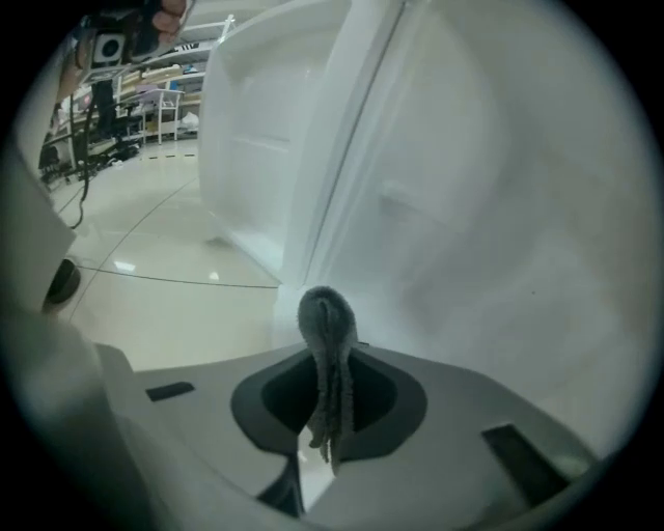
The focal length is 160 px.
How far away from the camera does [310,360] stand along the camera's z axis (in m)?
0.078

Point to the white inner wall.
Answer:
[488, 207]

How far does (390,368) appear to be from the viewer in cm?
6.5

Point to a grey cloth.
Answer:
(327, 316)

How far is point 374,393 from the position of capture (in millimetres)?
64
